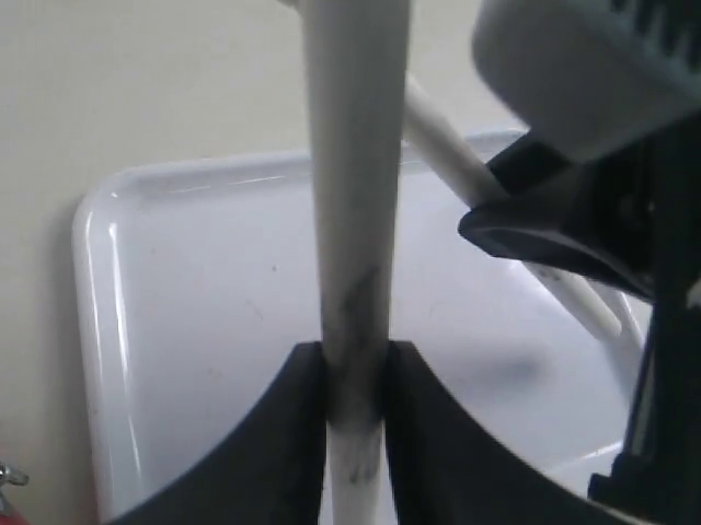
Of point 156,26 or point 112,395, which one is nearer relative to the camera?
point 112,395

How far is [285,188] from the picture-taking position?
263 millimetres

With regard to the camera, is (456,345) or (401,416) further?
(456,345)

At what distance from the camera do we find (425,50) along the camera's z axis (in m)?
0.321

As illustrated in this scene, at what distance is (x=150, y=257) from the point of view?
233 millimetres

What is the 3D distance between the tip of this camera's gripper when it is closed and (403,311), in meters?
0.135

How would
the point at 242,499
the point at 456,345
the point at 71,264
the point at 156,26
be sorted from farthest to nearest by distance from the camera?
the point at 156,26, the point at 456,345, the point at 71,264, the point at 242,499

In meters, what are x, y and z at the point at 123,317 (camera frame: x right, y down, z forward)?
(-0.091, 0.032, 0.221)

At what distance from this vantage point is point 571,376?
26.1 centimetres

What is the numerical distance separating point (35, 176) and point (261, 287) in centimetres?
10.9

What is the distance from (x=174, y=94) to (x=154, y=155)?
0.118 feet

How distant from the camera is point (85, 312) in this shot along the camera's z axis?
0.217 metres

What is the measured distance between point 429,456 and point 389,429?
1.21 inches

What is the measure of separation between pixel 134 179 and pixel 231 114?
59 mm

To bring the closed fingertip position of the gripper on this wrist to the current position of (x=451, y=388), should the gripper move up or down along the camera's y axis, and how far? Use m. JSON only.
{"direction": "down", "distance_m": 0.036}

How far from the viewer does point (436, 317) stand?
25.5 centimetres

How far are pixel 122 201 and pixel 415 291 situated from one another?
140 mm

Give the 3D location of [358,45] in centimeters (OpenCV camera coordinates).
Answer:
(0.1, -2.3, 6.6)

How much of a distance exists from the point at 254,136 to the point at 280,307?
0.090m

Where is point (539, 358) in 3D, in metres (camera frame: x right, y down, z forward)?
(0.092, 0.057, 0.261)

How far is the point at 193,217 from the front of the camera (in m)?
0.246

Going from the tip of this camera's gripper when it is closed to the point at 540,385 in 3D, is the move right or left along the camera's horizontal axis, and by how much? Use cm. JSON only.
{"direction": "right", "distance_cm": 8.9}

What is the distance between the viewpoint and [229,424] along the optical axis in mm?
216

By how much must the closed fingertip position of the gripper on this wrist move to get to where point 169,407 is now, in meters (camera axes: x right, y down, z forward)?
(-0.072, 0.034, 0.094)

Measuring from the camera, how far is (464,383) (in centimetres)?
24.7

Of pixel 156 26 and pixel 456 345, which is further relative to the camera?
pixel 156 26

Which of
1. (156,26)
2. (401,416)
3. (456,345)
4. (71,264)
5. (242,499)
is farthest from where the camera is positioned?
(156,26)
